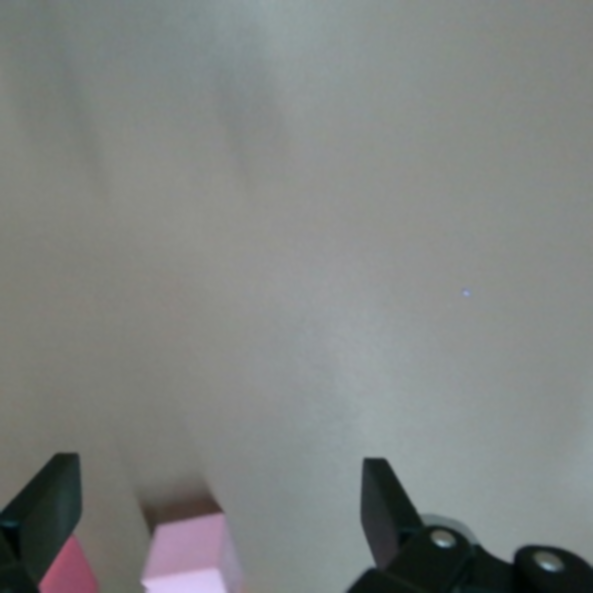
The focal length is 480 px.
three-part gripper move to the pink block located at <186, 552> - 4 cm left / 15 cm down / 20 cm forward.
